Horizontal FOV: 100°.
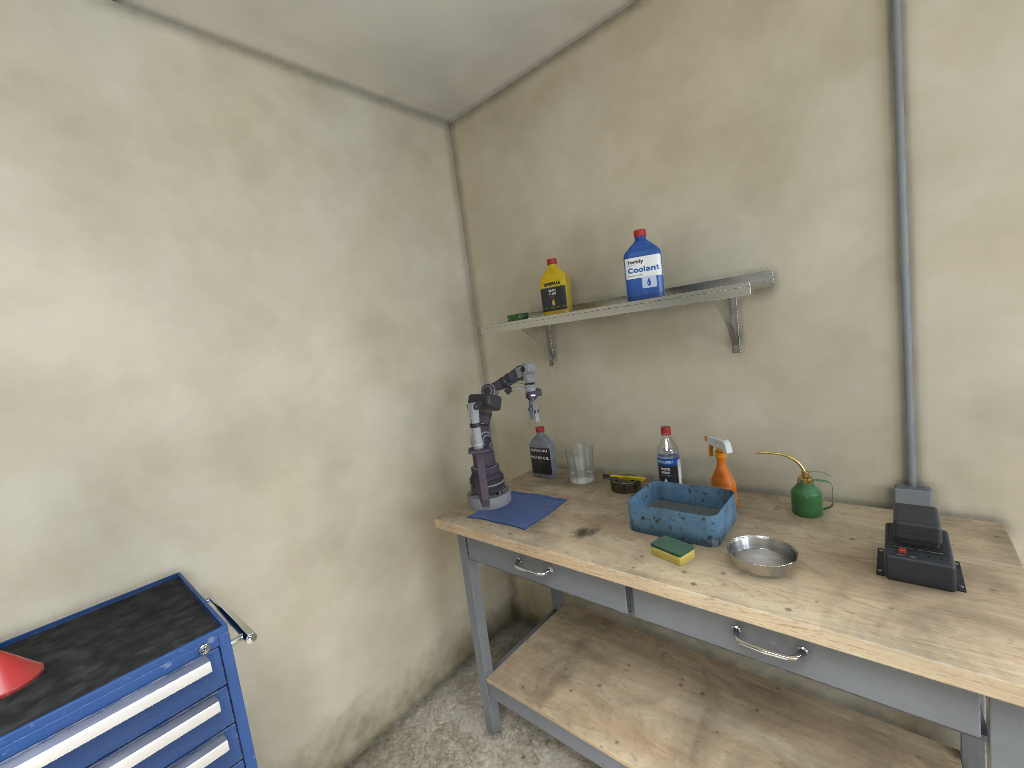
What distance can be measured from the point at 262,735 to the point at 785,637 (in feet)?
5.343

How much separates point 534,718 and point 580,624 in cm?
45.0

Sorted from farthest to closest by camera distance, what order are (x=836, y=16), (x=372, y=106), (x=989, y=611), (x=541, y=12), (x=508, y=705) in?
(x=372, y=106) > (x=508, y=705) > (x=541, y=12) > (x=836, y=16) > (x=989, y=611)

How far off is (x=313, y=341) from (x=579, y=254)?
3.575 feet

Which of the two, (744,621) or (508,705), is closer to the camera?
(744,621)

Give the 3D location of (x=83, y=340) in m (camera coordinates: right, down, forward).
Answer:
(-1.136, -0.115, 1.147)

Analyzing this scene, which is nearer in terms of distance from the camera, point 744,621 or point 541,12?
point 744,621

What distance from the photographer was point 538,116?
1.788 meters

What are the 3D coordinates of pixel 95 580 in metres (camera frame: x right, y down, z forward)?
(-1.108, 0.523, 1.151)

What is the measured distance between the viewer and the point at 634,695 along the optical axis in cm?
150.3

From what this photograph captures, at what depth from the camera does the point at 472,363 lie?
7.206ft

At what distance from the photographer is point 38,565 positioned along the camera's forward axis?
1076 mm

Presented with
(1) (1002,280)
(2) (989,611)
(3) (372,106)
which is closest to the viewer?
(2) (989,611)

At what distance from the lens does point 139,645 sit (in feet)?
3.146

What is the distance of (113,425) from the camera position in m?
1.186

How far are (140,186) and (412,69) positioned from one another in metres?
1.035

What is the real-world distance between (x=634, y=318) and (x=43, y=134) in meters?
1.797

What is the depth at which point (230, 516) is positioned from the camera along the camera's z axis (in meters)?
1.386

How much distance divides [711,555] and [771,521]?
0.277m

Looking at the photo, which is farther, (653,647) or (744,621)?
(653,647)

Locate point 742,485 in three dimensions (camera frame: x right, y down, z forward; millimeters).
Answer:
(800, 352, 1501)

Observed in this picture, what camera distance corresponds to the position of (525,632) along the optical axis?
2261mm

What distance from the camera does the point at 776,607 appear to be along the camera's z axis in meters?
0.902
